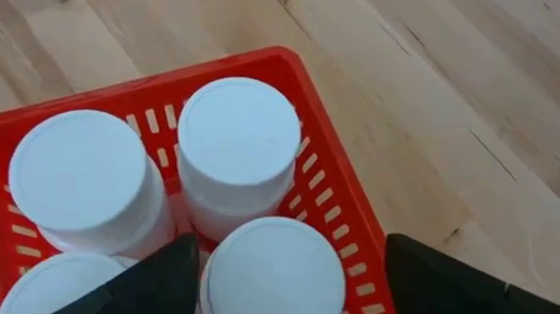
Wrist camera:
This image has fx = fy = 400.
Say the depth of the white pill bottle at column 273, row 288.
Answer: About 99 millimeters from the camera.
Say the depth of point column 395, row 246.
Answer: About 99 millimeters from the camera.
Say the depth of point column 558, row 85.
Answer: About 239 millimeters from the camera.
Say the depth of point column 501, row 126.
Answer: About 222 millimeters from the camera.
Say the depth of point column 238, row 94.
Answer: About 121 millimeters from the camera.
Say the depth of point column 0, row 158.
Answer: About 124 millimeters from the camera.
